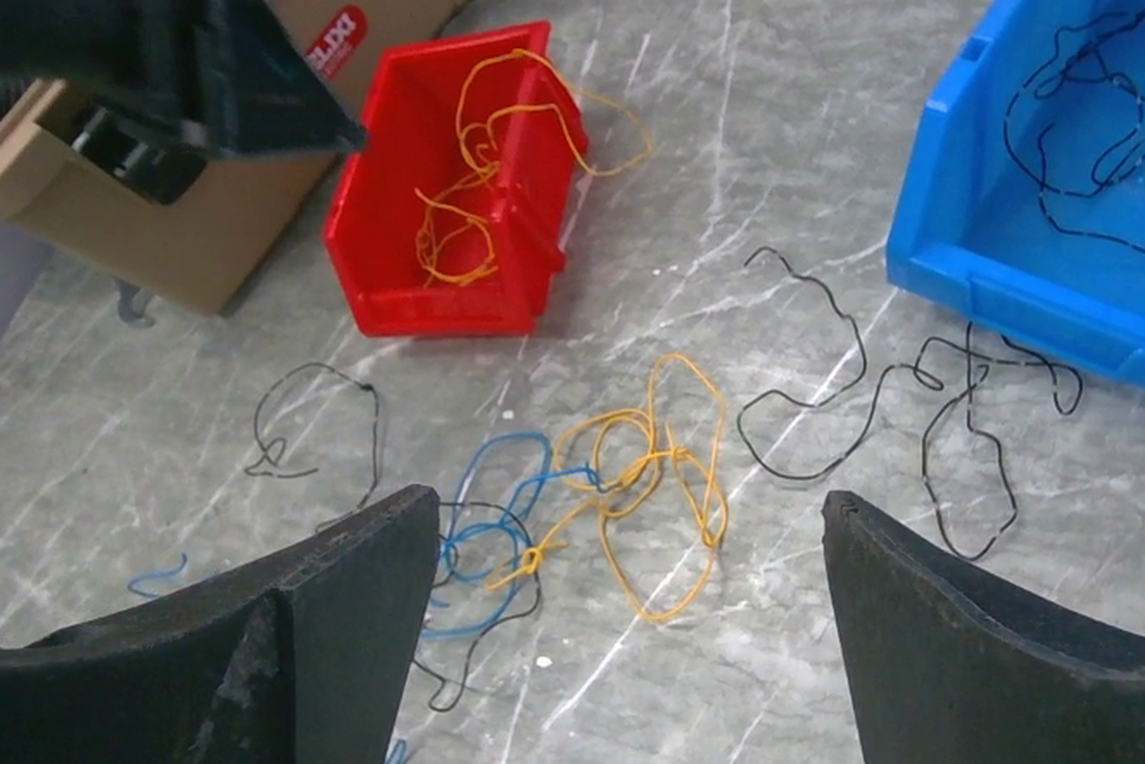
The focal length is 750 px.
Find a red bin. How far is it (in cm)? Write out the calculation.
Location: (406, 303)
Edges: (340, 181), (570, 178)
Span in the image = sqrt((570 - 340)^2 + (181 - 178)^2) = 230 px
Actual span: about 13.7 cm
Distance from the camera = focal length * actual span / span in the image = 750 * 13.7 / 230 = 44.7 cm
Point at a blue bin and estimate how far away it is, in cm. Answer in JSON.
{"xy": [1097, 306], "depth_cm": 30.6}
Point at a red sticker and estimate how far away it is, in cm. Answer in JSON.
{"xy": [344, 42], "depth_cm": 52.1}
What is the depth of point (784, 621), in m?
0.354
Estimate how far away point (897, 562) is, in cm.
10.2
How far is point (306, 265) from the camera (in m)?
0.545
